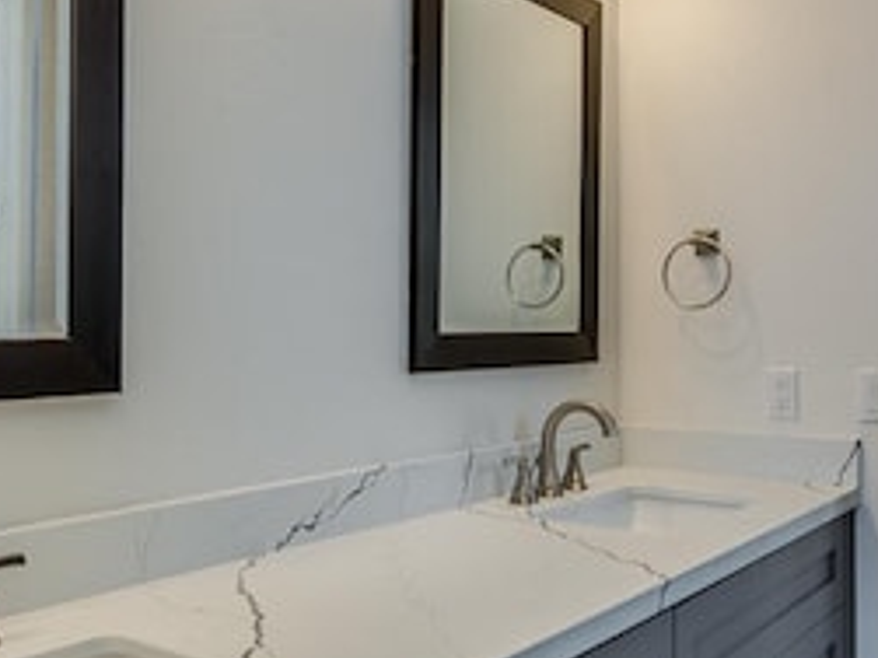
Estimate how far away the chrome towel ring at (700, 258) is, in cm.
235.0
